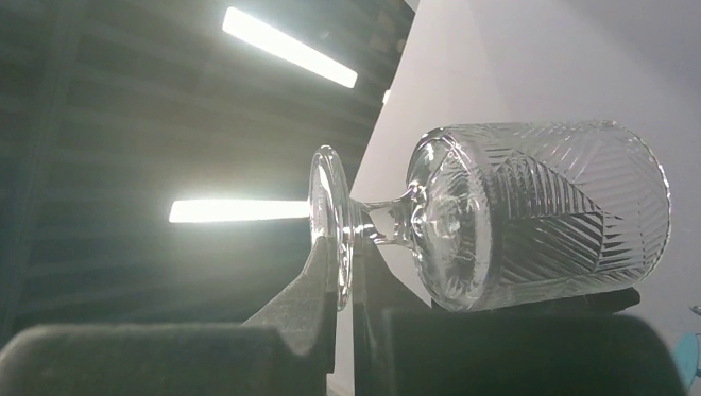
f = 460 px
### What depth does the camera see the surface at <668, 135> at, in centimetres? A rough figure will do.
Its depth is about 74 centimetres.

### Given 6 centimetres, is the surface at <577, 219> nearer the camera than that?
nope

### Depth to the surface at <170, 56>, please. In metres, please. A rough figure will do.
Somewhere near 2.14 metres.

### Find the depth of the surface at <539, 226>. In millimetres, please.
It's about 136 millimetres away.

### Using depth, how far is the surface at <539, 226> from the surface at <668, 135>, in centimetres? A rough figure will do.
Approximately 78 centimetres.

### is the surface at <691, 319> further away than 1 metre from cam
nope

